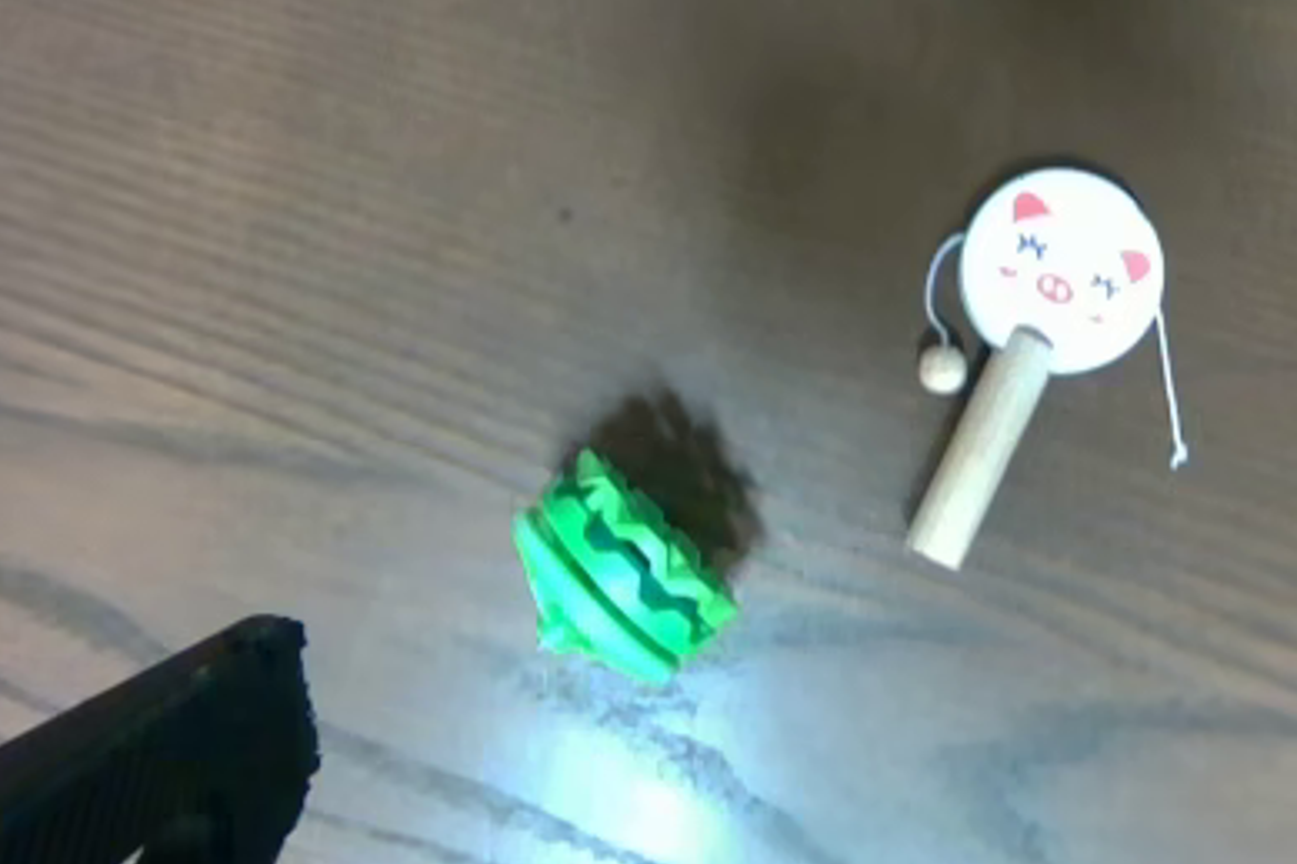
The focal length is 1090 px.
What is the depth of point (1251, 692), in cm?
27.0
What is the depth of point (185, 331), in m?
0.278
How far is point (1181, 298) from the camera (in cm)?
27.8
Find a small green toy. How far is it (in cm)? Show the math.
Position in the image: (638, 608)
Opposite edges: (533, 508), (684, 659)
Span in the image = sqrt((684 - 533)^2 + (659 - 508)^2) = 214 px
Actual span: about 4.6 cm
Depth = focal length * actual span / span in the image = 1090 * 4.6 / 214 = 23.4 cm
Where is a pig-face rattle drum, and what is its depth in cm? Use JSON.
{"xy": [1058, 241], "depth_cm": 26.9}
